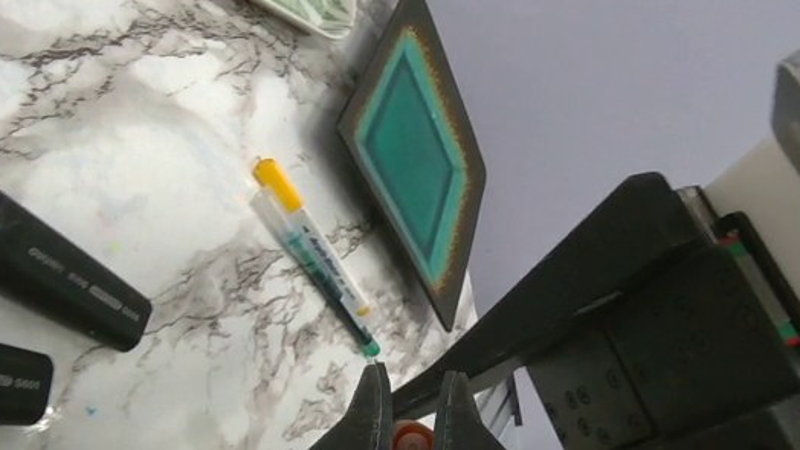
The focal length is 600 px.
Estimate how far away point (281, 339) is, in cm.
32.6
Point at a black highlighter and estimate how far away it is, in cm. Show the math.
Location: (9, 250)
Opposite edges: (18, 300), (64, 237)
Size in the image = √((64 - 18)² + (300 - 237)²) = 78 px
Real size ≈ 2.5 cm
Depth = focal length × real size / size in the image = 600 × 2.5 / 78 = 19.2 cm
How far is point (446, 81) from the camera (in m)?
0.531
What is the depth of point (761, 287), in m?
0.142
